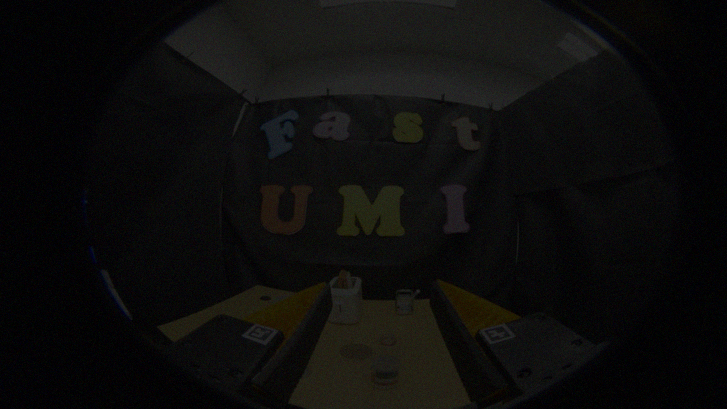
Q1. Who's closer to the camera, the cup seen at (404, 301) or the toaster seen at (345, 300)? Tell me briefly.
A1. The toaster sits closer.

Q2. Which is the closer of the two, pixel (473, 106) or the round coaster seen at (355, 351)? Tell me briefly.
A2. The round coaster seen at (355, 351) sits closer.

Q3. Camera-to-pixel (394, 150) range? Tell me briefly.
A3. Maybe 1111 millimeters.

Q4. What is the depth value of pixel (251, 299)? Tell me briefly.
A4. Roughly 715 millimeters.

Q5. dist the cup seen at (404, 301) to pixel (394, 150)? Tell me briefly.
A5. 886 millimeters or so.

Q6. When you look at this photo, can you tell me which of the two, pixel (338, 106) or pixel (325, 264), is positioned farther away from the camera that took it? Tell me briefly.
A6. I think pixel (338, 106).

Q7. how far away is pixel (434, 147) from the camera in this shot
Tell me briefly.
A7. Its depth is about 1107 millimeters.

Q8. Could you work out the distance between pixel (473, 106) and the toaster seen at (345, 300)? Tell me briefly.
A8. The distance is about 1585 millimeters.

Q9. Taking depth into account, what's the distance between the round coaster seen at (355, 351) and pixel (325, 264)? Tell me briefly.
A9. Around 567 millimeters.

